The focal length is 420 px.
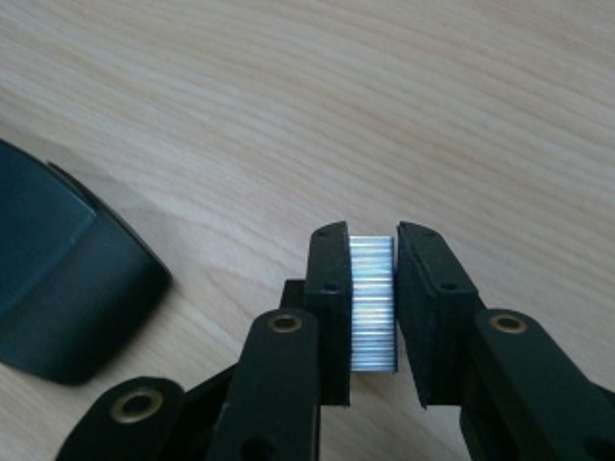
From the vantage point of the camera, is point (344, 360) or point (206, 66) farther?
point (206, 66)

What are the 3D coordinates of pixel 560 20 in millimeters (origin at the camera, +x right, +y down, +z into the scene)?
(105, -87, 165)

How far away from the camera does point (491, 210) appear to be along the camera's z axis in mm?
133

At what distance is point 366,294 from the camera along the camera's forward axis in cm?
9.7

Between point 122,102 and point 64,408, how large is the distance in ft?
0.347

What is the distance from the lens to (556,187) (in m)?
0.135

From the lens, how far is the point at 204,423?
0.063 meters

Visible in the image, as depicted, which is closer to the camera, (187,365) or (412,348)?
(412,348)

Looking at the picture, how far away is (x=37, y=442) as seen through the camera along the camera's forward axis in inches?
4.57

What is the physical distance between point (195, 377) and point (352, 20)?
14.8 centimetres

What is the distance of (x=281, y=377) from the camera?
2.25 inches

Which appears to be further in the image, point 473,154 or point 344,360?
point 473,154

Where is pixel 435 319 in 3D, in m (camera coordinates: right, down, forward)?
(0.022, 0.016, 0.072)

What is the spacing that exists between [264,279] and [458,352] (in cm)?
7.0

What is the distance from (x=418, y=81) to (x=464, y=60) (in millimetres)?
22

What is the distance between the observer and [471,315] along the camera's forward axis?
7.1 centimetres

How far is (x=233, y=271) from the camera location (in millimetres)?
131
